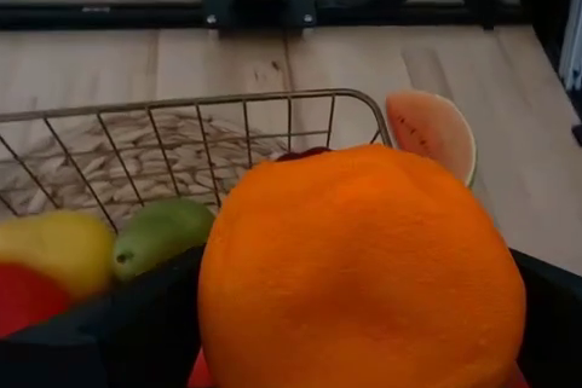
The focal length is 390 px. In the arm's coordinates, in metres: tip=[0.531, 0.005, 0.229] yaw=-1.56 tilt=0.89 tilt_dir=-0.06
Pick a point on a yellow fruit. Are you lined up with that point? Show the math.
Yellow fruit: pixel (30, 248)
Where the gripper would land, going straight down: (358, 265)
Offset right in the picture ≈ -0.174 m
Offset up in the picture ≈ 0.052 m
Picture right, in the arm's axes = (cos(yaw), sin(yaw)) = (cos(-1.56), sin(-1.56)) = (0.011, -1.000)
Picture up, in the arm's axes = (-sin(yaw), cos(yaw)) = (1.000, 0.011)
Move = offset right · picture right + offset up · picture up = -0.174 · (0.011, -1.000) + 0.052 · (1.000, 0.011) = (0.050, 0.175) m
Goal = tip + move = (0.531, 0.005) + (0.050, 0.175) = (0.581, 0.180) m
Length of the move = √(0.050² + 0.175²) = 0.182 m
Lined up (within 0.02 m)? 0.182 ≥ 0.02, so no
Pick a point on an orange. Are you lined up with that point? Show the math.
Orange: pixel (355, 277)
Where the gripper would land, going straight down: (358, 265)
Offset right in the picture ≈ -0.006 m
Offset up in the picture ≈ -0.015 m
Picture right, in the arm's axes = (cos(yaw), sin(yaw)) = (cos(-1.56), sin(-1.56)) = (0.011, -1.000)
Picture up, in the arm's axes = (-sin(yaw), cos(yaw)) = (1.000, 0.011)
Move = offset right · picture right + offset up · picture up = -0.006 · (0.011, -1.000) + (-0.015) · (1.000, 0.011) = (-0.015, 0.006) m
Goal = tip + move = (0.531, 0.005) + (-0.015, 0.006) = (0.516, 0.011) m
Length of the move = √((-0.015)² + 0.006²) = 0.016 m
Lined up (within 0.02 m)? 0.016 < 0.02, so yes
